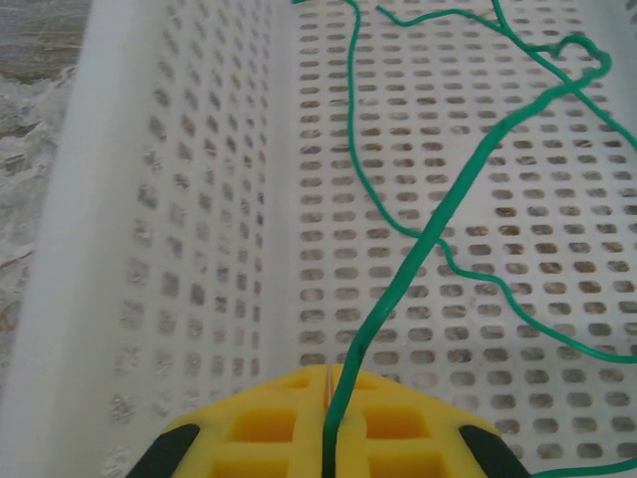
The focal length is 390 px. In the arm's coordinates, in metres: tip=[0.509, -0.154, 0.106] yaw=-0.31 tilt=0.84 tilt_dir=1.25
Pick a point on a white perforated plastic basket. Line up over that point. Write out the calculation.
White perforated plastic basket: at (217, 254)
Where the gripper would land: (327, 392)
Offset right in the image: about -0.038 m
Offset up in the image: about 0.043 m
Image right, in the arm's axes = (cos(yaw), sin(yaw)) = (cos(-0.31), sin(-0.31)) = (0.952, -0.305)
Image up, in the arm's axes = (-sin(yaw), cos(yaw)) = (0.305, 0.952)
Move = offset right * image right + offset up * image up = -0.038 * (0.952, -0.305) + 0.043 * (0.305, 0.952) = (-0.023, 0.053) m
Target = tip + move = (0.509, -0.154) + (-0.023, 0.053) = (0.486, -0.101) m
Distance to move = sqrt((-0.023)^2 + 0.053^2) = 0.058 m
Lined up before the move (within 0.02 m)? 0.058 >= 0.02, so no
